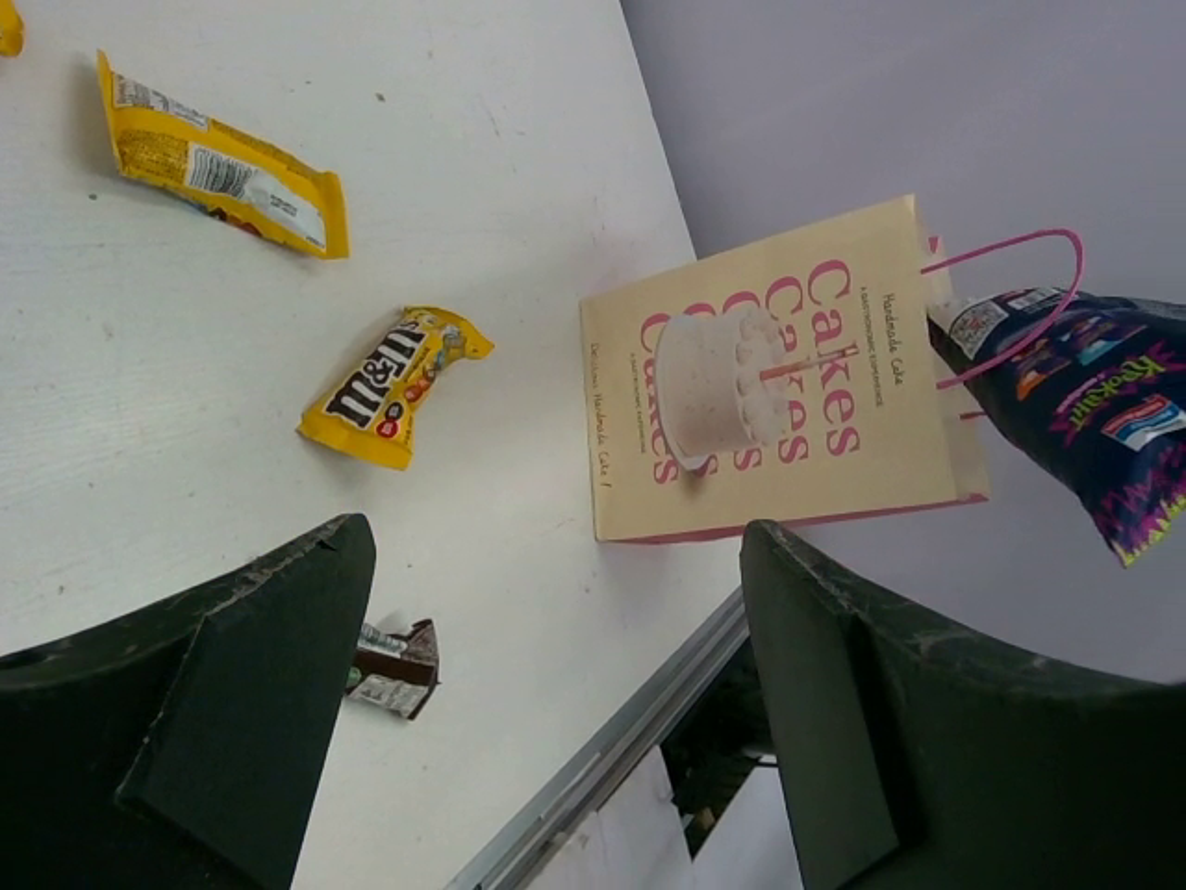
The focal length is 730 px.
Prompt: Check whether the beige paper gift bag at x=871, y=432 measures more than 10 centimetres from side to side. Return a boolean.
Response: True

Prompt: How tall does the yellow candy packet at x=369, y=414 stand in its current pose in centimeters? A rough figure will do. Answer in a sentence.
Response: It's 4 centimetres tall.

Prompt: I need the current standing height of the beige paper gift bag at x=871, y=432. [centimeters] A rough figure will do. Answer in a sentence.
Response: I'd say 27 centimetres.

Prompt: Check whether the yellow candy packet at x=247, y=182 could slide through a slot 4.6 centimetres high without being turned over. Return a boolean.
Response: True

